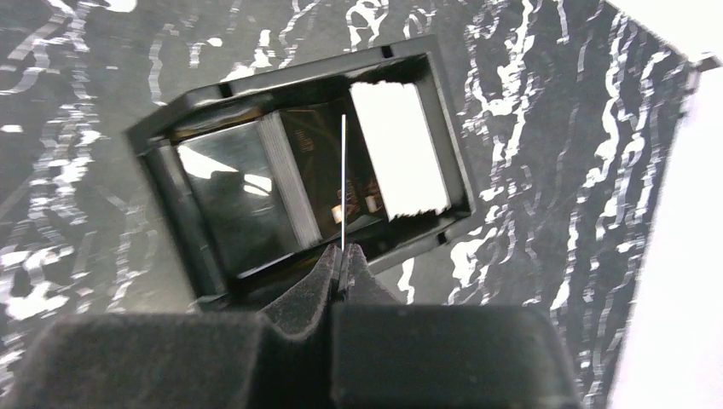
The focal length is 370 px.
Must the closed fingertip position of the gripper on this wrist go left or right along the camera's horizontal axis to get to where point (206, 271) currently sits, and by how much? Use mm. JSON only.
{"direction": "left", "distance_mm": 79}

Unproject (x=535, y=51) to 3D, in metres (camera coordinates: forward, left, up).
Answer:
(0.340, -0.161, 0.145)

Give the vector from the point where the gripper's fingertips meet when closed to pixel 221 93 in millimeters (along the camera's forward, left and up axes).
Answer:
(23, 58, 71)

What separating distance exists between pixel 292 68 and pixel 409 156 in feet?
0.277

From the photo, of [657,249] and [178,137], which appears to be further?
[657,249]

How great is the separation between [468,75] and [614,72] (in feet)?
0.598

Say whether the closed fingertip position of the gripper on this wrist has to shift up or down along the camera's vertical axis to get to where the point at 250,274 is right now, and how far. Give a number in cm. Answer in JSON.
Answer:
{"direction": "down", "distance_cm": 2.7}

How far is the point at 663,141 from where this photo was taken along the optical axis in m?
0.410

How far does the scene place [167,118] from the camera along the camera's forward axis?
17.7 centimetres

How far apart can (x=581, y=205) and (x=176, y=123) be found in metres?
0.367

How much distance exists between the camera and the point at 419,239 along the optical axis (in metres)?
0.215

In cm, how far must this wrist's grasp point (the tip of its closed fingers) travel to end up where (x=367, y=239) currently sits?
7.9

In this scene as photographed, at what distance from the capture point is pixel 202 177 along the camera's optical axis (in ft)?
0.751

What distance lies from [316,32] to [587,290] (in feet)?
1.177

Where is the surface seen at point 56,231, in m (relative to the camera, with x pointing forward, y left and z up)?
(0.218, 0.183, -0.014)

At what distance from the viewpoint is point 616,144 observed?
1.261 ft

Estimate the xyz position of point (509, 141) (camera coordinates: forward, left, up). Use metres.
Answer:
(0.334, -0.134, 0.060)

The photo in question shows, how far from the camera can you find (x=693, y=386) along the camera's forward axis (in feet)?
1.219

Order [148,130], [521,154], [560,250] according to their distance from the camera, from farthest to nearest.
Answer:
[560,250], [521,154], [148,130]

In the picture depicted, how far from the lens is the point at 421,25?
297 mm

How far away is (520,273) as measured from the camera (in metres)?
0.346

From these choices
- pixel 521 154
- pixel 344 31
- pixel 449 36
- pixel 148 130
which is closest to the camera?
pixel 148 130

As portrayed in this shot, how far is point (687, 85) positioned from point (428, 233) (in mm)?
421

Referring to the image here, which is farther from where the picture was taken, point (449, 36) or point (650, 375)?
point (650, 375)

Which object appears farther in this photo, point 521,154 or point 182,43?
point 521,154

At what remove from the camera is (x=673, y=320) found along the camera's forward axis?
15.82 inches

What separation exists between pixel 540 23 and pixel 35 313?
1.467ft
